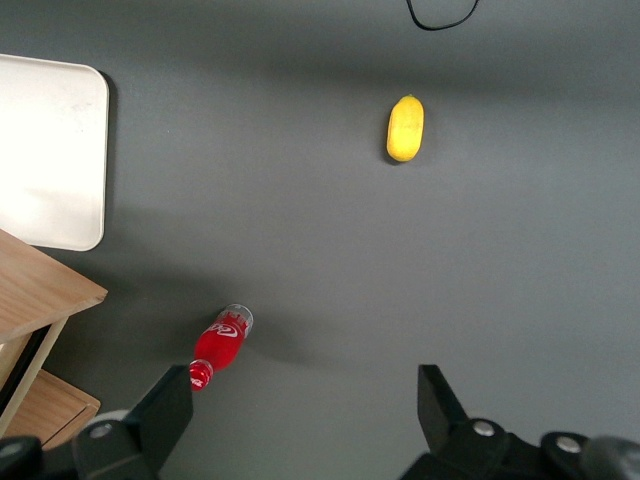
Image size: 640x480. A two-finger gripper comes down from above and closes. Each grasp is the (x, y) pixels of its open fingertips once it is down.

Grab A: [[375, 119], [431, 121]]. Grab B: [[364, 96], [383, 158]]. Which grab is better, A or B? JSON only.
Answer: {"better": "A", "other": "slips"}

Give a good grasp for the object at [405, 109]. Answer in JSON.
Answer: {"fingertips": [[380, 127], [425, 131]]}

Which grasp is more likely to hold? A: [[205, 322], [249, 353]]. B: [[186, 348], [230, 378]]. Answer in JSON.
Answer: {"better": "B", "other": "misses"}

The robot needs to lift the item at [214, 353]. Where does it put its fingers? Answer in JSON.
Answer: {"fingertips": [[185, 353], [232, 368]]}

